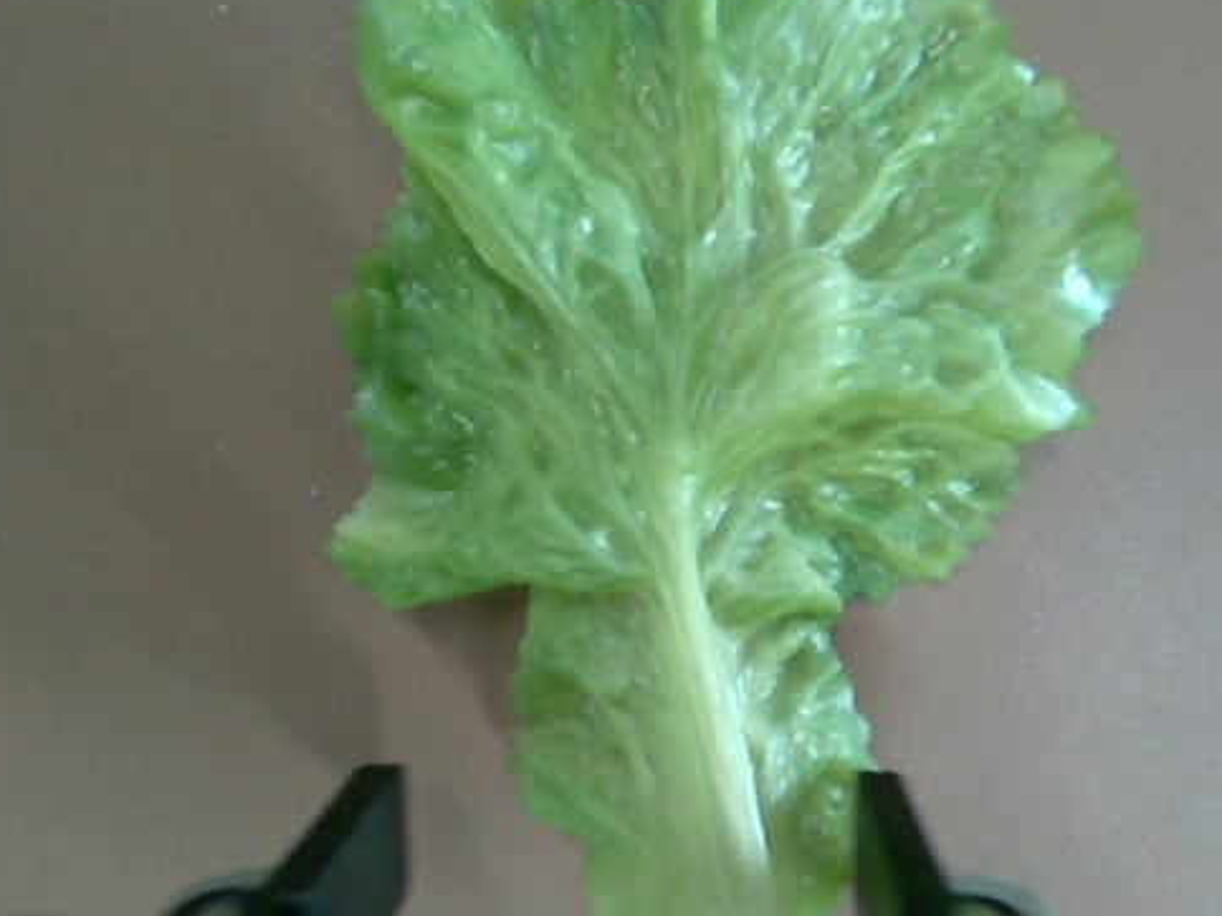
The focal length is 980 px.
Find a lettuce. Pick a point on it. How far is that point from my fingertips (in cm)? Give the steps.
Where the fingertips would meet: pixel (637, 811), depth ~ 16.4 cm
Lettuce: pixel (742, 266), depth ~ 13.5 cm
Forward = object depth - fingertip depth = 13.5 - 16.4 = -2.9 cm
Right of the fingertips ~ 1.6 cm
Down from the fingertips ~ -8.6 cm
Distance = sqrt(forward**2 + right**2 + down**2) = sqrt((-2.9)**2 + 1.6**2 + (-8.6)**2) = 9.2 cm
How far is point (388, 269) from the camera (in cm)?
15.3
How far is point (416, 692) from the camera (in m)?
0.166
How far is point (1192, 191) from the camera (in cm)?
15.0
